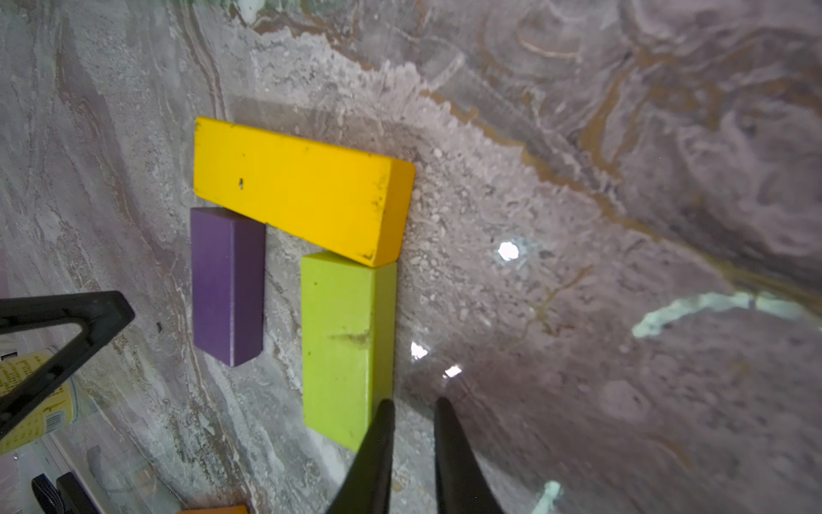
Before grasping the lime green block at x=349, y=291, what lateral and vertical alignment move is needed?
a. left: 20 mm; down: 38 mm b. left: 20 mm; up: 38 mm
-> b.
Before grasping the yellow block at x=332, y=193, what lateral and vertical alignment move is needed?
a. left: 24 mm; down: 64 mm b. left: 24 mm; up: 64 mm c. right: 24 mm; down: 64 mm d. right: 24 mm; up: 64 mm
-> b.
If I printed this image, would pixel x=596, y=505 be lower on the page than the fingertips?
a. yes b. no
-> a.
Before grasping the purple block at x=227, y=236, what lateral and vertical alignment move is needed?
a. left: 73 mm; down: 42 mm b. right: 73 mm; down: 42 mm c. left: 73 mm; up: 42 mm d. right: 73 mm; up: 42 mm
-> c.
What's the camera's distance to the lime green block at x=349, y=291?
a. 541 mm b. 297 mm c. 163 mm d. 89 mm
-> d.
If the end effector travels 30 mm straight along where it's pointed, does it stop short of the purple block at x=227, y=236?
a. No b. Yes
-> b.
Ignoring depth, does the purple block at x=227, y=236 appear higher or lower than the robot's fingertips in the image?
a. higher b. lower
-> a.
